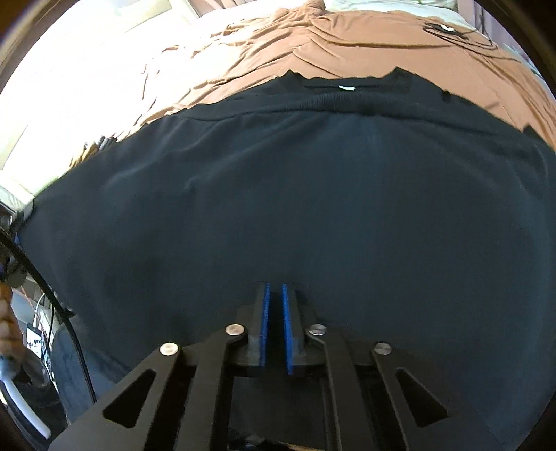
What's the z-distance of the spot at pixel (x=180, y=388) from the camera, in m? About 0.057 metres.
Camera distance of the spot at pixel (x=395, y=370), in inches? About 2.2 inches.
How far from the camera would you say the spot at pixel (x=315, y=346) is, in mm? About 75 millimetres.
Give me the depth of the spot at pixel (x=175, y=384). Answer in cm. About 5.5 centimetres.
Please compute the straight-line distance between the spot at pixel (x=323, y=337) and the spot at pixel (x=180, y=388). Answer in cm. About 5.7 centimetres.
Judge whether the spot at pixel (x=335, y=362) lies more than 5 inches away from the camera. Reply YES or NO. NO.
